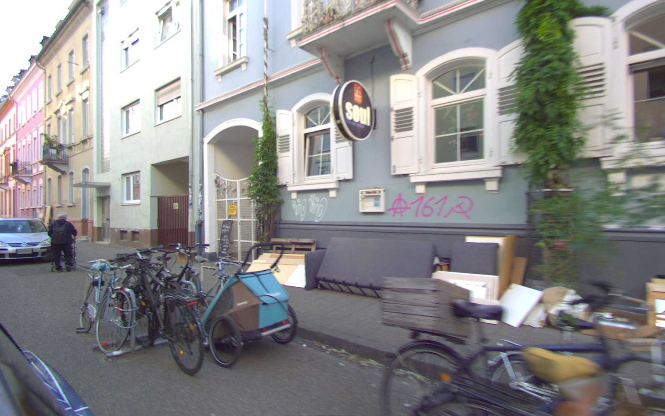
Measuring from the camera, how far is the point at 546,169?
4301mm

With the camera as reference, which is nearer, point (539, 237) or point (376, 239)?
point (539, 237)

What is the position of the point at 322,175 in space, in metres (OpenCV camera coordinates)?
(-0.11, -0.68, 7.59)

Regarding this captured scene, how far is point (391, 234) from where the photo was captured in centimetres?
611

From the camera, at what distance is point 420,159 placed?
583cm

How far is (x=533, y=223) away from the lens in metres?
4.79

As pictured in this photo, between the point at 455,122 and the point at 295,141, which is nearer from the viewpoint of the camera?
the point at 455,122

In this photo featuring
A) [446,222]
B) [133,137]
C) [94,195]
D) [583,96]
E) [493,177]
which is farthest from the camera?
[94,195]

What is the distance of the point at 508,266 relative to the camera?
484 cm

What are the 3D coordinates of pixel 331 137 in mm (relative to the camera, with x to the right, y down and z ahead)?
(79, -1397, 7138)

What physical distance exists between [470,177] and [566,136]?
4.47 feet

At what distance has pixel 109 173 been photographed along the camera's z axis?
15537mm

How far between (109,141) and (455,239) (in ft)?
53.4

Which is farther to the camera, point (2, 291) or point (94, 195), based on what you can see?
point (94, 195)

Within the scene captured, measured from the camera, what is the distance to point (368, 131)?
6216 mm

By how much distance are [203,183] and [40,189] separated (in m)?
22.4

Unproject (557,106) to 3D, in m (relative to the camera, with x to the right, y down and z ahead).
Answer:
(2.79, -1.18, 4.20)

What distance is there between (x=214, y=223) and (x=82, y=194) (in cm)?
1245

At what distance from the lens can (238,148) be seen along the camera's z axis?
11.2 meters

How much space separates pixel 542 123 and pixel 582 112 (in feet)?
1.36

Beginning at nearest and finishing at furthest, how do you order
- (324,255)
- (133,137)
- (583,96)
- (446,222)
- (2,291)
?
(583,96) → (446,222) → (324,255) → (2,291) → (133,137)

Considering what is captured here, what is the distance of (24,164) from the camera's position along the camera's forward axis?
1142 inches

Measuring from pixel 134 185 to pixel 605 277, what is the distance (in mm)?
15392
